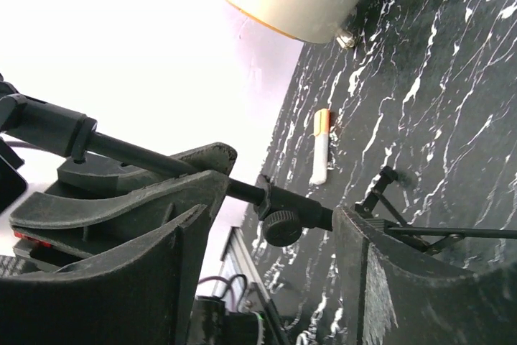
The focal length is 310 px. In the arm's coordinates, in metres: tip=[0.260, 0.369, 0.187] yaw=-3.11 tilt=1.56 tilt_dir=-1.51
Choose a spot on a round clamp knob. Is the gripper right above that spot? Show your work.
Round clamp knob: pixel (281, 226)
Where the gripper would land: (493, 269)
Error right in the picture ≈ -0.017 m
Error up in the picture ≈ 0.005 m
Picture right, in the arm's axes = (cos(yaw), sin(yaw)) = (cos(-3.11), sin(-3.11)) = (-1.000, -0.032)
Picture up, in the arm's axes = (-sin(yaw), cos(yaw)) = (0.032, -1.000)
Move = error right × picture right + error up × picture up = -0.017 × (-1.000, -0.032) + 0.005 × (0.032, -1.000) = (0.017, -0.004) m
Goal = tip + move = (0.260, 0.369) + (0.017, -0.004) = (0.277, 0.365) m
Length of the move = √(0.017² + (-0.004)²) = 0.017 m
Lined up (within 0.02 m)? 0.017 < 0.02, so yes
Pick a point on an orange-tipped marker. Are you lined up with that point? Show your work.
Orange-tipped marker: pixel (322, 115)
Where the gripper would land: (493, 269)
Error right in the picture ≈ -0.134 m
Error up in the picture ≈ 0.283 m
Picture right, in the arm's axes = (cos(yaw), sin(yaw)) = (cos(-3.11), sin(-3.11)) = (-1.000, -0.032)
Picture up, in the arm's axes = (-sin(yaw), cos(yaw)) = (0.032, -1.000)
Move = error right × picture right + error up × picture up = -0.134 × (-1.000, -0.032) + 0.283 × (0.032, -1.000) = (0.143, -0.279) m
Goal = tip + move = (0.260, 0.369) + (0.143, -0.279) = (0.403, 0.090) m
Length of the move = √(0.143² + (-0.279)²) = 0.314 m
Lined up (within 0.02 m)? 0.314 ≥ 0.02, so no
